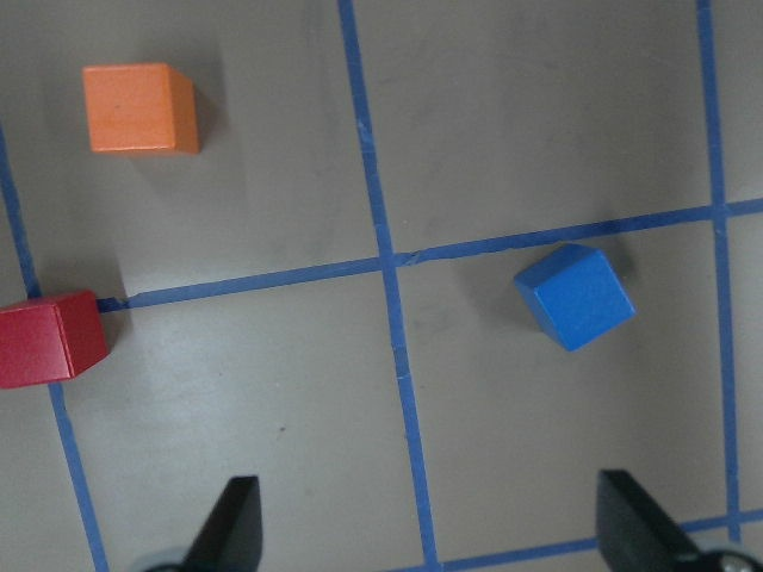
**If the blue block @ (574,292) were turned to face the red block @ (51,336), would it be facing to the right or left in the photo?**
Left

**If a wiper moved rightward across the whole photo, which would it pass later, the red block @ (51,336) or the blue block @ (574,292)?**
The blue block

